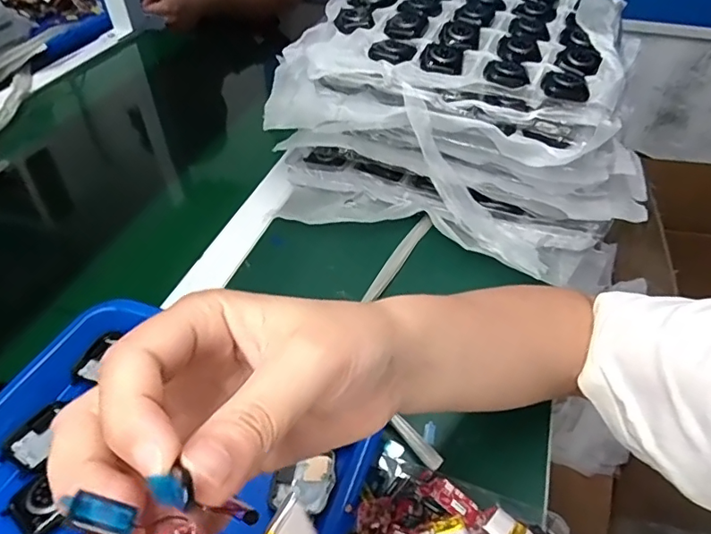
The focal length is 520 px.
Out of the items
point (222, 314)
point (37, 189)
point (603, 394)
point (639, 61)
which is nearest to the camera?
point (222, 314)

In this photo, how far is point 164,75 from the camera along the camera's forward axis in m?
1.068

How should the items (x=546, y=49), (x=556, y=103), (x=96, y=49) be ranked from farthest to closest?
(x=96, y=49)
(x=546, y=49)
(x=556, y=103)

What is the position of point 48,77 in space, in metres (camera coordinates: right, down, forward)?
(-0.439, -0.274, 0.770)

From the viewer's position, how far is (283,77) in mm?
500

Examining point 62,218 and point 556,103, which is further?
point 62,218

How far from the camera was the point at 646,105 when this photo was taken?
102.5 cm

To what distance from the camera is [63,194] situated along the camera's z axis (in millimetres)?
1736

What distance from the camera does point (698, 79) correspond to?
0.946 meters

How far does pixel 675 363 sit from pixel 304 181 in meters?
0.396

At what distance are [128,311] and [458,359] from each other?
272mm

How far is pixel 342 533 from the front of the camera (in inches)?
12.45

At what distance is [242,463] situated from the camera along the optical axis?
141 mm

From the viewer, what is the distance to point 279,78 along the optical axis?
505mm

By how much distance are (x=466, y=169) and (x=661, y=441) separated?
0.280m

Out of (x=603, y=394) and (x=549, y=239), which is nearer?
(x=603, y=394)

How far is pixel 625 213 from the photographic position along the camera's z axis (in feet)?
1.448

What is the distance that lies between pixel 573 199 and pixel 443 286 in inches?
5.62

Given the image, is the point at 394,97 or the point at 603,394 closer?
the point at 603,394

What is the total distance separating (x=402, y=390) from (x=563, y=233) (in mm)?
300

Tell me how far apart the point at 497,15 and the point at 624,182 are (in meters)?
0.202

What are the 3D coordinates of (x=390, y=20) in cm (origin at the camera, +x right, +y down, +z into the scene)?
(3.4, -23.5, 48.4)

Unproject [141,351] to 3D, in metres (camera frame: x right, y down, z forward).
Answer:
(-0.060, 0.024, 0.154)
